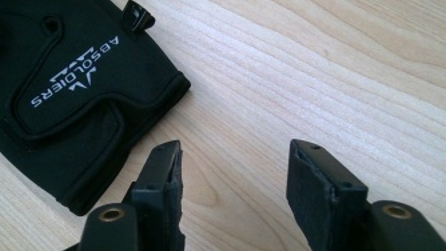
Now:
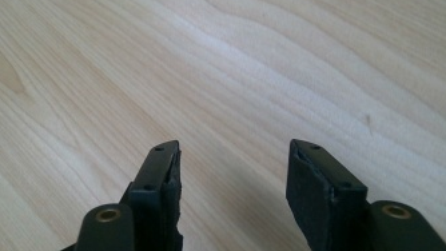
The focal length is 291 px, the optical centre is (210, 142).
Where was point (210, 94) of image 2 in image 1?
[194, 41]
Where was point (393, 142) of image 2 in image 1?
[347, 70]
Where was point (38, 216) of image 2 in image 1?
hidden
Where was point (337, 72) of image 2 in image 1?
[299, 18]
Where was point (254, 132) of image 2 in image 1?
[233, 70]
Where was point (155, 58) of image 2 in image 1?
hidden
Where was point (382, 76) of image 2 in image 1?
[336, 19]
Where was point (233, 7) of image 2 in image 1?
out of view
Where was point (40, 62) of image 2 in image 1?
hidden
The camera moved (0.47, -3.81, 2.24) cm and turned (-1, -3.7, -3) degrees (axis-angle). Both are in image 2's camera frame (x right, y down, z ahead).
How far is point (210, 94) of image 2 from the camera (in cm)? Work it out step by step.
Match in image 1: (194, 41)
Lens distortion: small
With the camera's turn undone = (194, 41) rotated by (1, 3.7, 3) degrees = (218, 35)
Parallax in y = 35 − 94 = -59 px
Pixels from centre = 35 − 142 = -107 px
Depth = (focal length × move down − pixels from centre × move ahead) ÷ parallax = (291 × (-3.81) − (-107) × 2.24) ÷ (-59) = (-1108.71 − (-239.68)) ÷ (-59) = -869.03 ÷ (-59) = 14.7 cm
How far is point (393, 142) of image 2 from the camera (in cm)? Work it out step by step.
Match in image 1: (347, 70)
Lens distortion: small
With the camera's turn undone = (347, 70) rotated by (1, 3.7, 3) degrees = (375, 70)
Parallax in y = 70 − 142 = -72 px
Pixels from centre = 70 − 142 = -72 px
Depth = (focal length × move down − pixels from centre × move ahead) ÷ parallax = (291 × (-3.81) − (-72) × 2.24) ÷ (-72) = (-1108.71 − (-161.28)) ÷ (-72) = -947.43 ÷ (-72) = 13.2 cm
